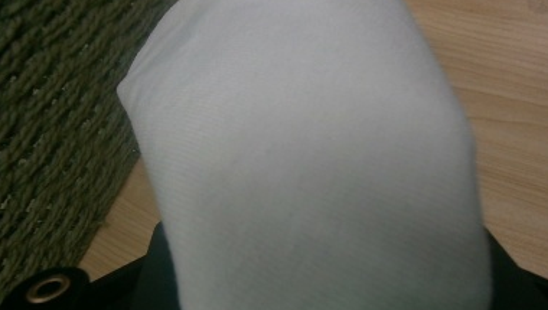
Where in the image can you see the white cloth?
(307,159)

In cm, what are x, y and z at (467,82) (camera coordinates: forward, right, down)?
(19.2, 12.0, -4.5)

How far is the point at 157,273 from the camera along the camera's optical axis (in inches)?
2.57

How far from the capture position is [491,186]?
0.168 meters

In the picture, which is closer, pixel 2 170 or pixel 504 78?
pixel 2 170

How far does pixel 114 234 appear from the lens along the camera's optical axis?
18.1cm

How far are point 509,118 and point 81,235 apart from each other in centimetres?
25.1

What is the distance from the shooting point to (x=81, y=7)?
0.433 feet

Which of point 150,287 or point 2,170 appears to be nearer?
point 150,287

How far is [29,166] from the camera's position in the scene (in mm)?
132

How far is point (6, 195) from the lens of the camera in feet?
0.420

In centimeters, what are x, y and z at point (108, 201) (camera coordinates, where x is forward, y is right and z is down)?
(18.3, -9.7, 2.7)

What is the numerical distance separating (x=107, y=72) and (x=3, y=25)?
48mm

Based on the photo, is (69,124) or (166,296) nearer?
(166,296)

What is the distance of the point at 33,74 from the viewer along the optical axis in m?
0.122

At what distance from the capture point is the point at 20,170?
13.0 cm

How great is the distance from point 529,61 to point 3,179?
284 mm

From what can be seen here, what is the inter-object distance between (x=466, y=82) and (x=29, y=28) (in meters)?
0.224
